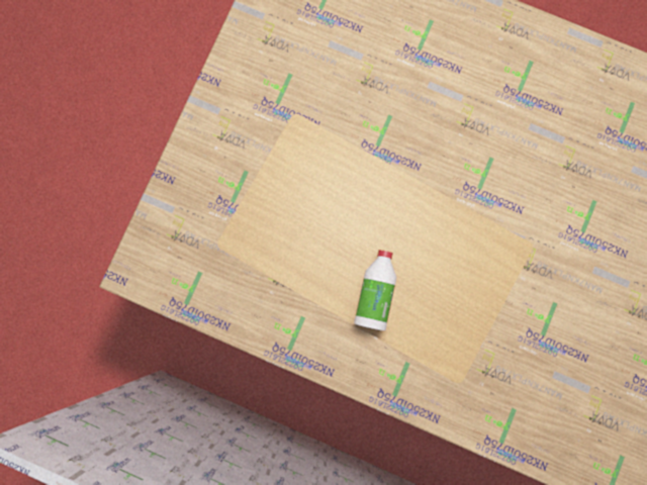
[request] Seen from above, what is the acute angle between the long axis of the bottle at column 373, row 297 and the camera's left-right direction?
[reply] approximately 77°
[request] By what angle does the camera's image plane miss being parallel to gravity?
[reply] approximately 84°
